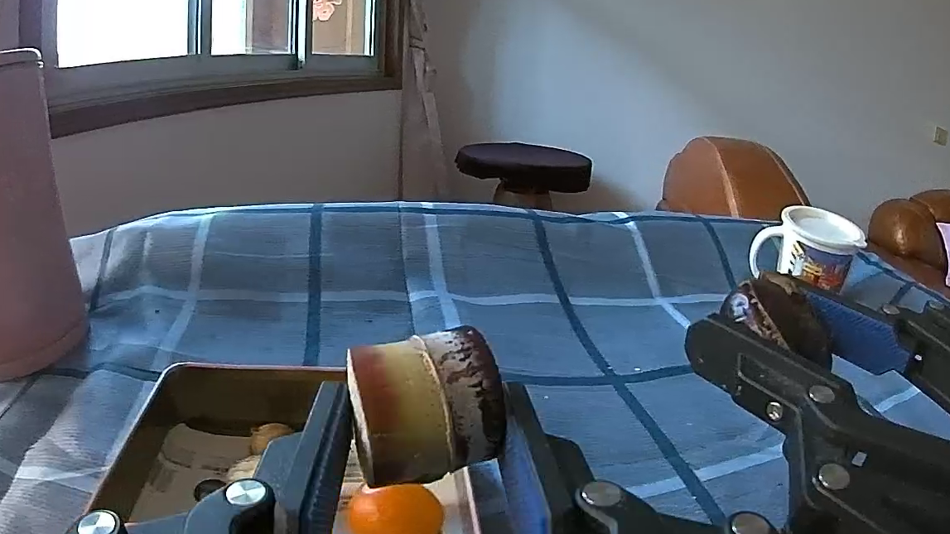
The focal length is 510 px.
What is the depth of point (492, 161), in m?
2.15
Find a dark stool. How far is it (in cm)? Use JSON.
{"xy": [529, 170], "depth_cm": 210.5}
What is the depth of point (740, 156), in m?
1.29
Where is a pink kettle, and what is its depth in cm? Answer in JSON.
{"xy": [0, 296], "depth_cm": 26.9}
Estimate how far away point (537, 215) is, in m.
0.49
